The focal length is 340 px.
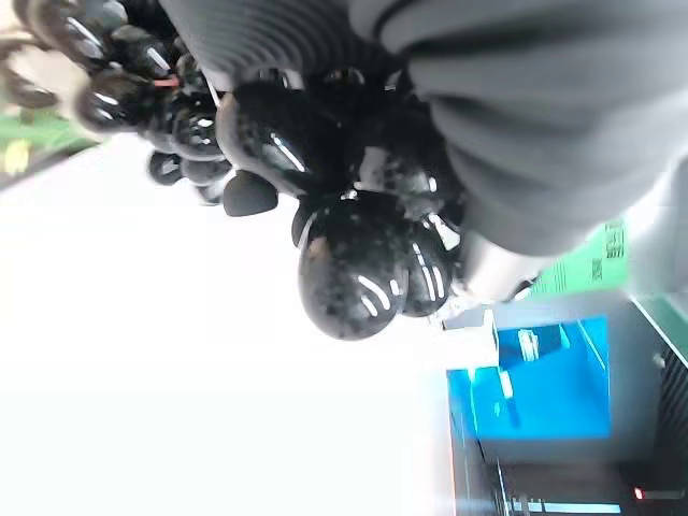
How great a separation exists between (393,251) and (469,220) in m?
0.018

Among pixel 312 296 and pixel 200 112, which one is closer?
pixel 312 296

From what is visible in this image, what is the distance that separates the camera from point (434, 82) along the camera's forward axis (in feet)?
0.175

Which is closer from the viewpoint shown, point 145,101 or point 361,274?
point 361,274

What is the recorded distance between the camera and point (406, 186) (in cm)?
7.4

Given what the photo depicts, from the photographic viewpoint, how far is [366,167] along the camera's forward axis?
0.248ft

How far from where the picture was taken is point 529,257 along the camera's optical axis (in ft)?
0.232

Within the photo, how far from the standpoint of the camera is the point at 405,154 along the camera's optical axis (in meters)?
0.071

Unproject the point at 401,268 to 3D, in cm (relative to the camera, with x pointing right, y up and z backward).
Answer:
(1.2, 0.2, -7.6)

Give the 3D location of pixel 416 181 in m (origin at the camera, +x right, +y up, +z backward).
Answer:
(0.014, 0.021, -0.072)

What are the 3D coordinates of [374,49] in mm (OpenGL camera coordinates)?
(5, 44, -65)

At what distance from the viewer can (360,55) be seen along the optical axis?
0.220 feet

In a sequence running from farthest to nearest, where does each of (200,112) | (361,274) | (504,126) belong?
(200,112) > (361,274) > (504,126)

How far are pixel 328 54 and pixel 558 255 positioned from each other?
0.203ft

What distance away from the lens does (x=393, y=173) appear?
73 mm

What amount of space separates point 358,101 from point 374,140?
1.6 centimetres

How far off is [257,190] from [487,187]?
64mm

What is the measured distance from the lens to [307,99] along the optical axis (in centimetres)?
8.1

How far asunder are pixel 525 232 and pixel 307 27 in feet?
0.183

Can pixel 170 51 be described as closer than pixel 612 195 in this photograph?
No

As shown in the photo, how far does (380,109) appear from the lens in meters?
0.078

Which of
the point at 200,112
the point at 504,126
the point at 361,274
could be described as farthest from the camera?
the point at 200,112
